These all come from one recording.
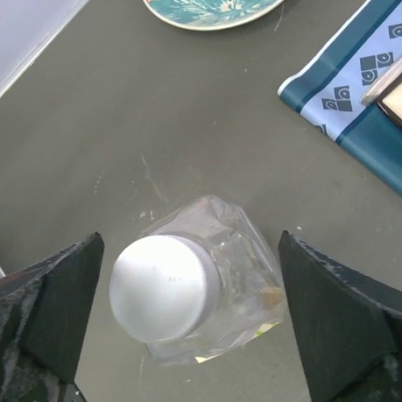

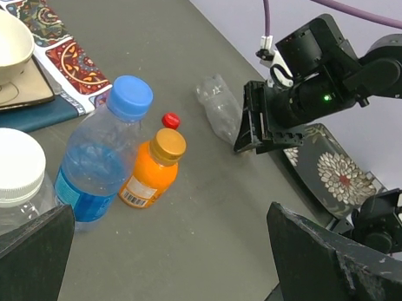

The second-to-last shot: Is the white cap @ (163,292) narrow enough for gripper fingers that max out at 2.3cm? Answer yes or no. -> No.
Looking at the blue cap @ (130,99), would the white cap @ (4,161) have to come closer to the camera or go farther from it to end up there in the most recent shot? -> farther
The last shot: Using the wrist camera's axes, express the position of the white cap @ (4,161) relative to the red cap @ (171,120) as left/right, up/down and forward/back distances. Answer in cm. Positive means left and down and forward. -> 9.1, 7.9, -40.2
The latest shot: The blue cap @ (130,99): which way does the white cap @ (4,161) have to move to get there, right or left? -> right
